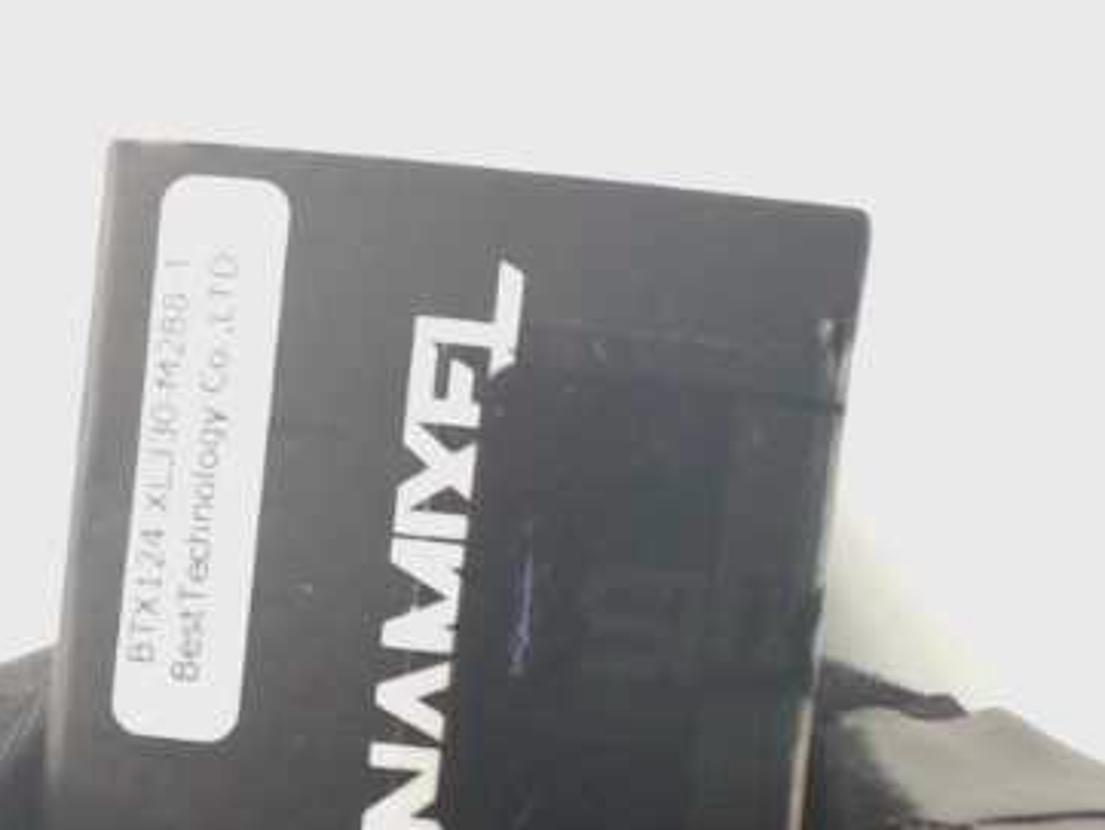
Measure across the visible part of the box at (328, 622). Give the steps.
Real size: about 4.8 cm
Opposite edges: (66, 597), (812, 669)
Apparent size = sqrt((812 - 66)^2 + (669 - 597)^2) = 749 px
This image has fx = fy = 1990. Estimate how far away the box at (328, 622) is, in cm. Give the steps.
Distance = focal length * real size / apparent size = 1990 * 4.8 / 749 = 12.8 cm
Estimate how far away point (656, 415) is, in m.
0.124
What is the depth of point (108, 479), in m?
0.128
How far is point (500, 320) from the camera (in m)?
0.125
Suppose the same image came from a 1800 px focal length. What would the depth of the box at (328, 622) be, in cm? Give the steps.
Distance = focal length * real size / apparent size = 1800 * 4.8 / 749 = 11.5 cm
